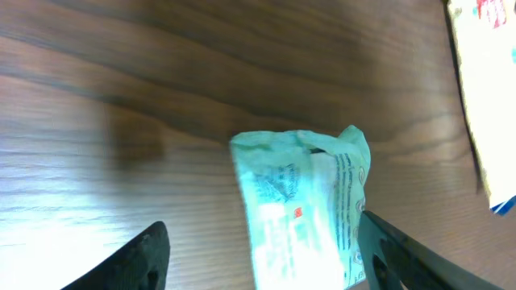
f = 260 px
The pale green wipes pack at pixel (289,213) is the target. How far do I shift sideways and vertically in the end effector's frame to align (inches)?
Move the gripper 0.7 in to the right and 0.9 in down.
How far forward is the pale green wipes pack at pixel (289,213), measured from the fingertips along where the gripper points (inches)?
1.6 in in the pointing direction.
